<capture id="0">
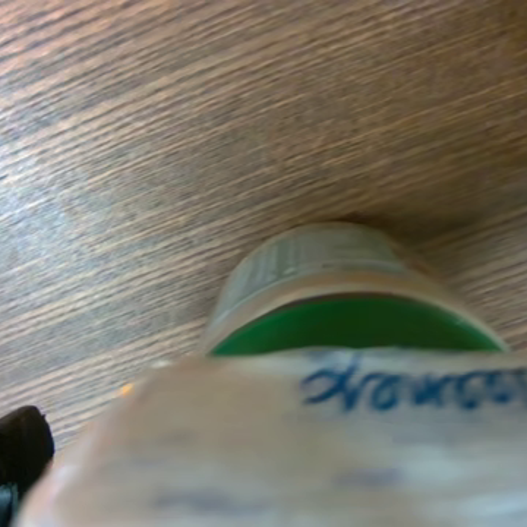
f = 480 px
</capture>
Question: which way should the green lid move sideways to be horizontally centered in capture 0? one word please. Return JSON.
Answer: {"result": "left"}

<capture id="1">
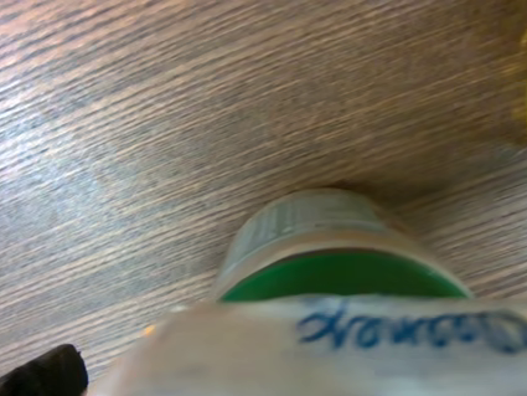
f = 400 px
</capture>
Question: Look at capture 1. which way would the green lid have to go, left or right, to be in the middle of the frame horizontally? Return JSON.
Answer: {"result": "left"}

